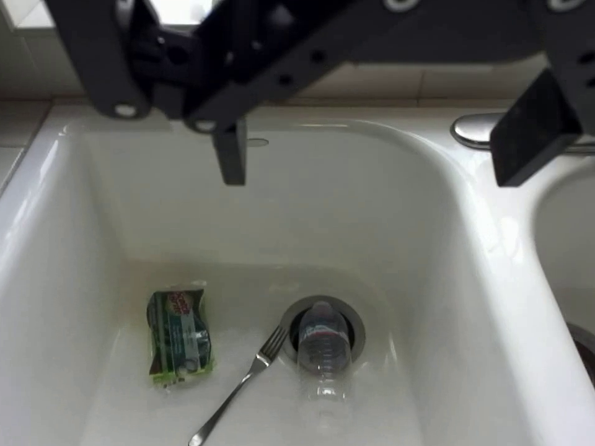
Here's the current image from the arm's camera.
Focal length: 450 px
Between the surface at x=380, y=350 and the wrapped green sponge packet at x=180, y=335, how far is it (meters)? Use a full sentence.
The 3D distance between the wrapped green sponge packet at x=180, y=335 and the surface at x=380, y=350 comes to 0.175 m.
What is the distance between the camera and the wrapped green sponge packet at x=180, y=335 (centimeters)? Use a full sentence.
The camera is separated from the wrapped green sponge packet at x=180, y=335 by 39.1 cm.
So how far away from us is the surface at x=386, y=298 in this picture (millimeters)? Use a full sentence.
Looking through the camera, the surface at x=386, y=298 is about 433 mm away.
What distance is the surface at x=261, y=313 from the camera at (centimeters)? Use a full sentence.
The surface at x=261, y=313 is at a depth of 42.0 cm.
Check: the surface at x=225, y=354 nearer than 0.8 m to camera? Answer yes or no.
Yes
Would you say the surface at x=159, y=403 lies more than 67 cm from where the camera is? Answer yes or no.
No
